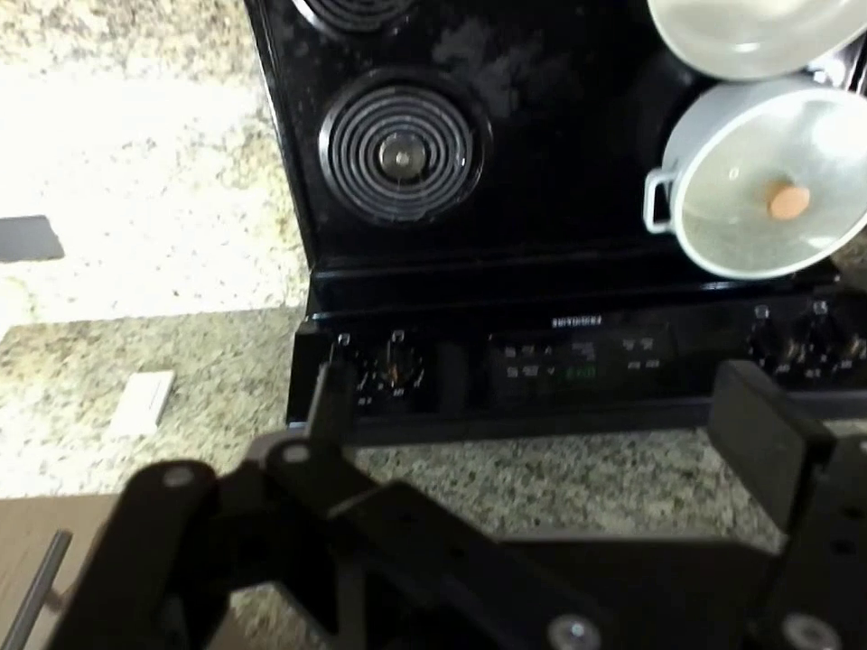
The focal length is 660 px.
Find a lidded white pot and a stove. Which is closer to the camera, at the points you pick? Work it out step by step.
Lidded white pot: at (771, 180), depth ≈ 79.4 cm
Stove: at (538, 207), depth ≈ 93.9 cm
Compare the depths: 79.4 < 93.9
Closer: lidded white pot
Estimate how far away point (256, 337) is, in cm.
107.3
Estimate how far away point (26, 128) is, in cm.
90.7
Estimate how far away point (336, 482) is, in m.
0.107
